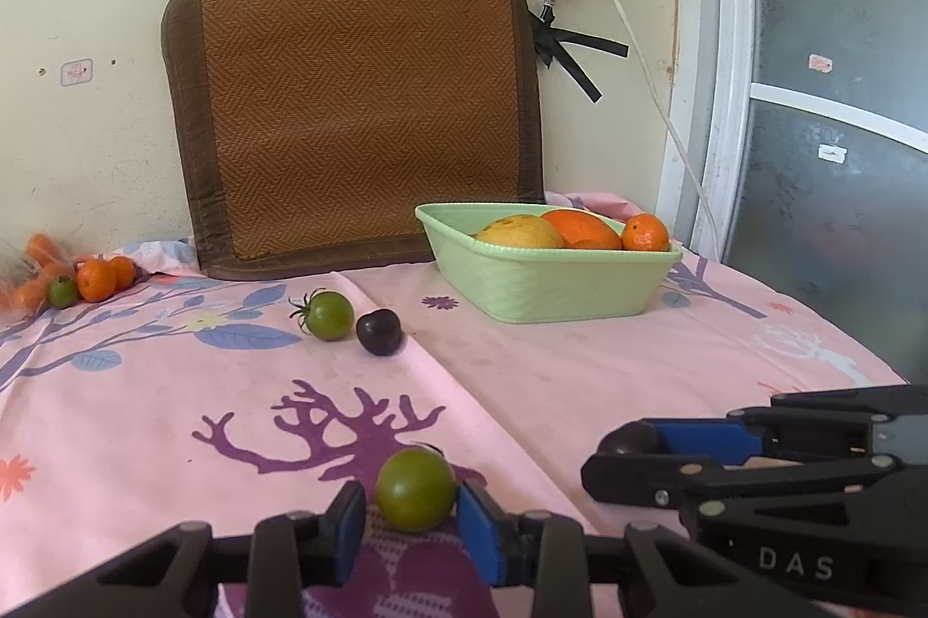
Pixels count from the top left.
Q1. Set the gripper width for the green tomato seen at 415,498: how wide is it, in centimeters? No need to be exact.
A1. 3 cm

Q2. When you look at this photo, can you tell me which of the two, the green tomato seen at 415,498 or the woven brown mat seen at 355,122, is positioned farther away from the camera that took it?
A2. the woven brown mat

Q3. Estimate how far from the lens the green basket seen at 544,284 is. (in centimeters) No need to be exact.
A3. 29 cm

